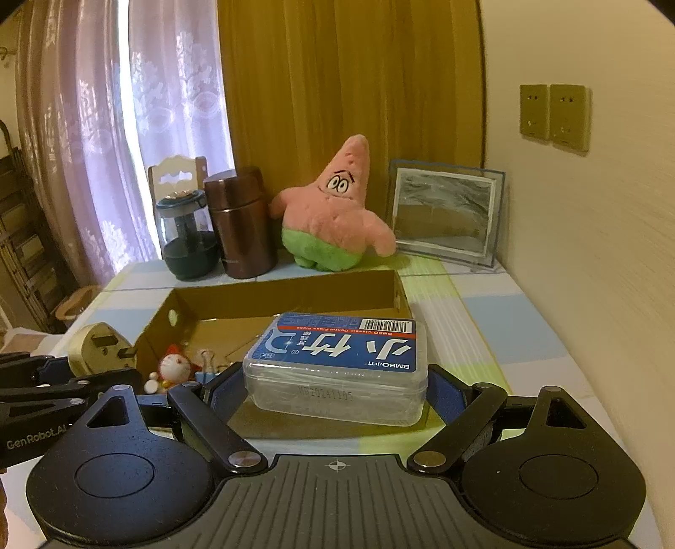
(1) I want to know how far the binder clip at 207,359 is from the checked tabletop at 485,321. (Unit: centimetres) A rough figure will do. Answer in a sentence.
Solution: Going straight from the binder clip at 207,359 to the checked tabletop at 485,321 covers 39 cm.
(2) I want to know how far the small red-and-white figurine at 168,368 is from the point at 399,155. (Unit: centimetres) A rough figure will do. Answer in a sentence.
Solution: Going straight from the small red-and-white figurine at 168,368 to the point at 399,155 covers 53 cm.
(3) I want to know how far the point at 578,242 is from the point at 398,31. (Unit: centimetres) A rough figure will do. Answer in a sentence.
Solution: Going straight from the point at 578,242 to the point at 398,31 covers 47 cm.
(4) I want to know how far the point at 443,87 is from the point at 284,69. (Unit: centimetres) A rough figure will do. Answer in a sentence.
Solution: Going straight from the point at 443,87 to the point at 284,69 covers 30 cm.
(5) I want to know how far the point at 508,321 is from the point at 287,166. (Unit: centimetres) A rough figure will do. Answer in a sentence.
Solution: Going straight from the point at 508,321 to the point at 287,166 covers 47 cm.
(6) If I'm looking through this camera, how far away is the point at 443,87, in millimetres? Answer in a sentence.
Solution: The depth of the point at 443,87 is 482 mm.
